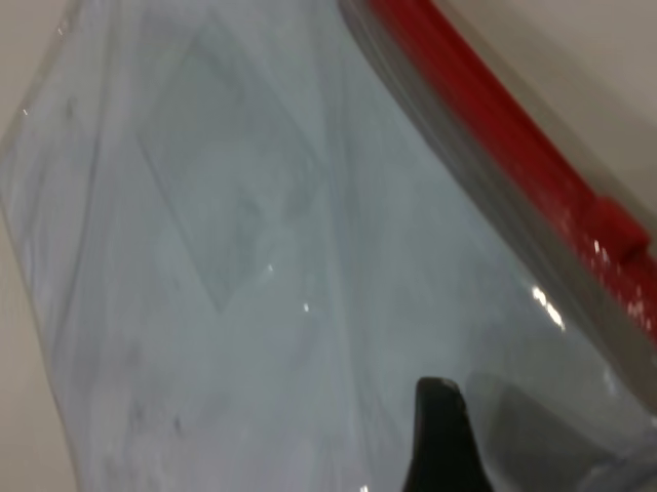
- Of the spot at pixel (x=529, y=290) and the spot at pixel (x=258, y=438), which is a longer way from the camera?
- the spot at pixel (x=258, y=438)
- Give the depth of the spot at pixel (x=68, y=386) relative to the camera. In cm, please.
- 28.6 cm
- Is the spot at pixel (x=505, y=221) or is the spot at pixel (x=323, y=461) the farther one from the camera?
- the spot at pixel (x=323, y=461)
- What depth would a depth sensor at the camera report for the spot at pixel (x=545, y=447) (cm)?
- 13.5 cm
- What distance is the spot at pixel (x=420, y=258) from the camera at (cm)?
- 16.7 cm
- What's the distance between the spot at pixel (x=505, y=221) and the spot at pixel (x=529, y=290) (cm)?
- 1.7 cm
